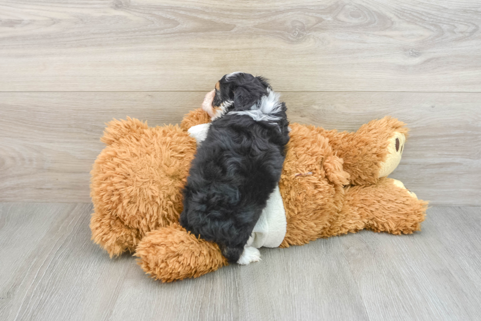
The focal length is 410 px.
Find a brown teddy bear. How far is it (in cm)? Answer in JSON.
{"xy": [306, 192], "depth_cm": 58.6}
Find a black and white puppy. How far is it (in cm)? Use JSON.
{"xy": [235, 163], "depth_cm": 54.0}
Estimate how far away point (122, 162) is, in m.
0.578
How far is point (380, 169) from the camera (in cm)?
63.7
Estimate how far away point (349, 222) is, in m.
0.643
